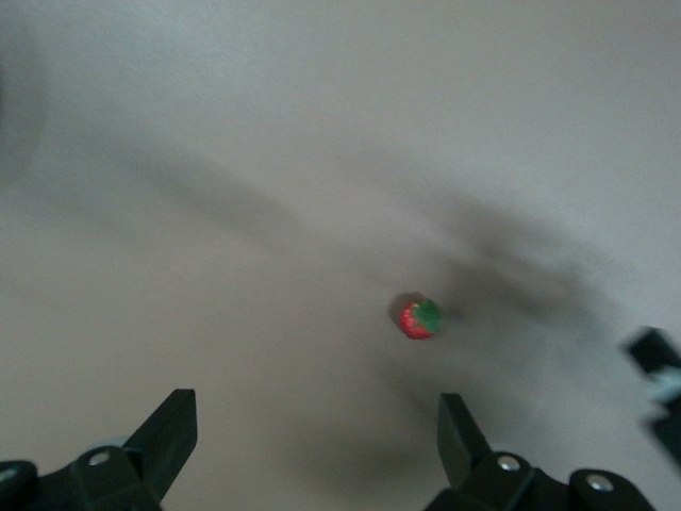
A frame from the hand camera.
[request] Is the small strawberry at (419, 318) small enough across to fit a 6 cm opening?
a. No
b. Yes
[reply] b
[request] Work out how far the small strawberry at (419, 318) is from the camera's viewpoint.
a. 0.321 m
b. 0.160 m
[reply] a
